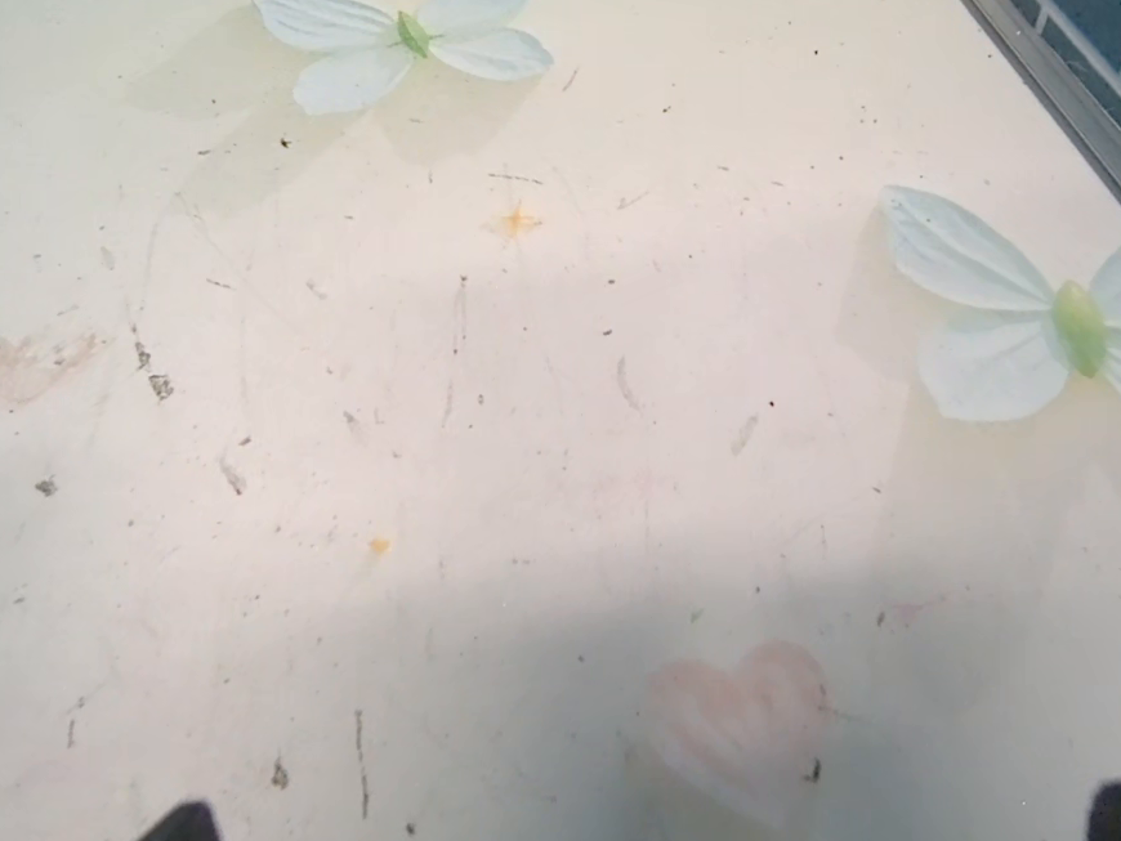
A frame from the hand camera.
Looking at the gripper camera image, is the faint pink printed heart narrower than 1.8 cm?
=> No
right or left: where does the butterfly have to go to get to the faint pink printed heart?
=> left
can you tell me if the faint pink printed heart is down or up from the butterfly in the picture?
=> down
